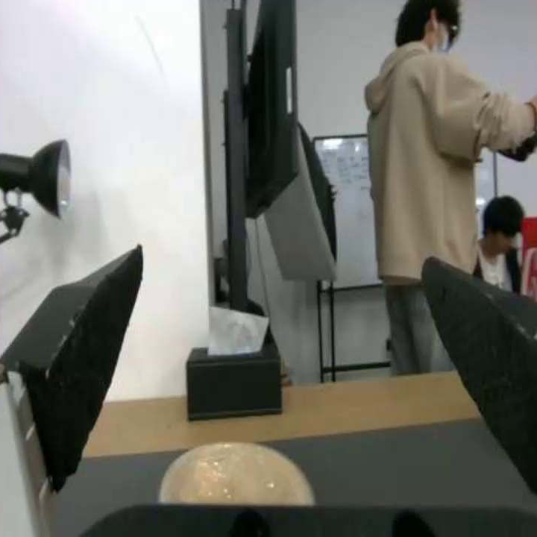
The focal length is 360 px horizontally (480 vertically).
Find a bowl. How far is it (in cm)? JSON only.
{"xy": [237, 473], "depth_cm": 44.7}
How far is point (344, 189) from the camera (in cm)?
295.9
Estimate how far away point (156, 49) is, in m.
0.905
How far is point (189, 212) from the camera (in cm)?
91.0
